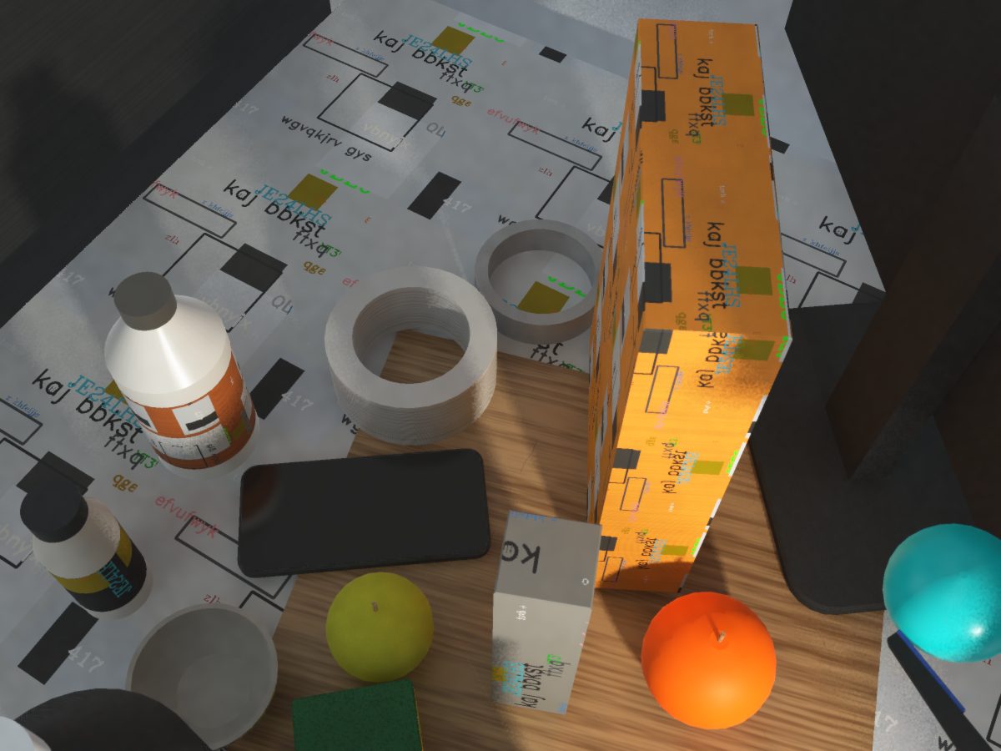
Query: Can you see whether the box at pixel (541, 608) or point (6, 466) is farther from the camera?
Result: Point (6, 466)
Query: farther from camera: point (599, 298) than the ball at pixel (947, 592)?
Result: Yes
Query: Depth to point (880, 461), please.
Result: Roughly 634 mm
Query: Can you tell how far point (380, 216) is from the camera?
Result: Roughly 782 mm
Query: How far from the camera would you say point (708, 335) is?
Result: Roughly 394 mm
Query: For my depth test, please say which of point (54, 8) and point (213, 345) is the farther object.
Result: Point (54, 8)
Query: Length of the straight line joining the box at pixel (541, 608) and point (54, 8)?
Result: Roughly 560 mm
